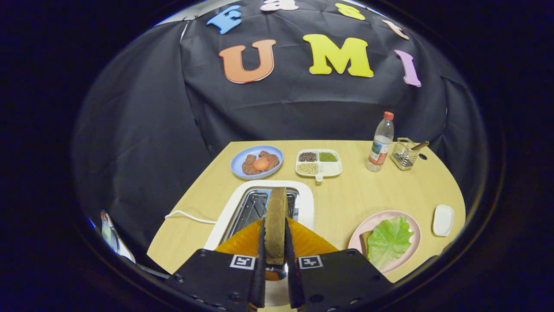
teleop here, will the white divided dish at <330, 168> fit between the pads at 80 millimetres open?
Nope.

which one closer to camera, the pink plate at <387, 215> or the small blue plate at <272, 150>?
The pink plate.

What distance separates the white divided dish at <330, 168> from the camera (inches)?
18.1 inches.

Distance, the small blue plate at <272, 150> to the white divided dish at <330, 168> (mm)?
262 millimetres.

